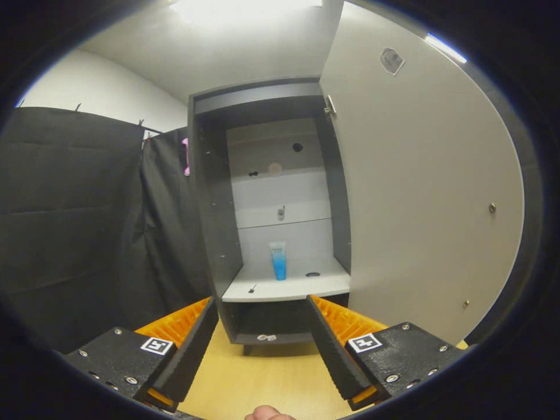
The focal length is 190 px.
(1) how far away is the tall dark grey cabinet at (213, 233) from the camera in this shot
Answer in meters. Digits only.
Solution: 0.463
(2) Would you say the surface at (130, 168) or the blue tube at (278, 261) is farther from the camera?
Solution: surface at (130, 168)
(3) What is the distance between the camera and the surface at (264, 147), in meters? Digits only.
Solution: 0.680
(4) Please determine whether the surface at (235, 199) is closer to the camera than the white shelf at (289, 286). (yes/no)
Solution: no
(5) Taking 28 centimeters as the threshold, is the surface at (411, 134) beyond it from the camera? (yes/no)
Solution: no
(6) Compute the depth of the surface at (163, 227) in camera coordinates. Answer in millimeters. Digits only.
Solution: 931
